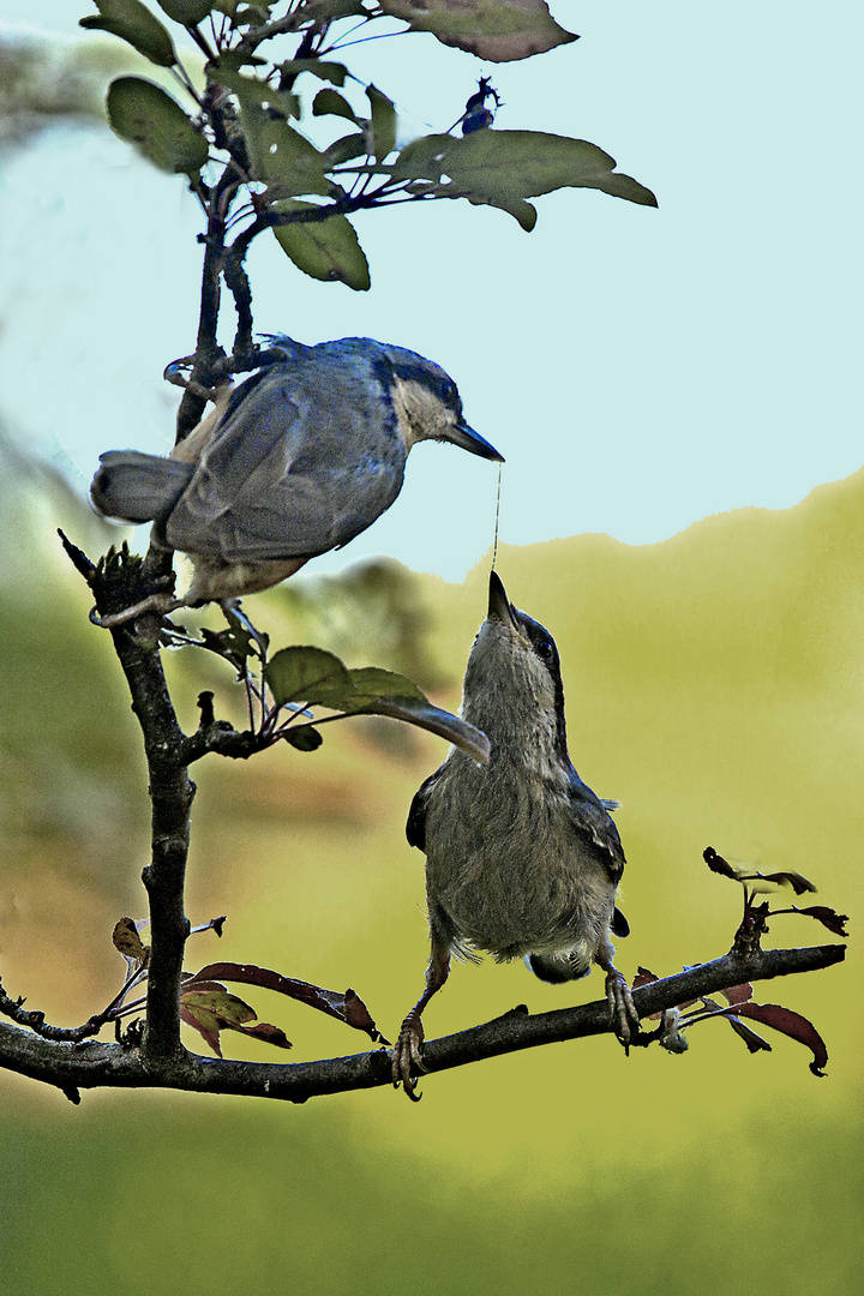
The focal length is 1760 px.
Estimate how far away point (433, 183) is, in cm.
30.3
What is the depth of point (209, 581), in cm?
29.6
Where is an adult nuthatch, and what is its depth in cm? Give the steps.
Location: (517, 833)
Edge pixels: (412, 1095), (493, 573)
Size in pixels = √((493 - 412)² + (1095 - 573)²) = 528 px
Real size ≈ 13.0 cm
Distance = focal length × real size / size in pixels = 1760 × 13.0 / 528 = 43.3 cm
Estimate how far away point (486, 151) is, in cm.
30.0
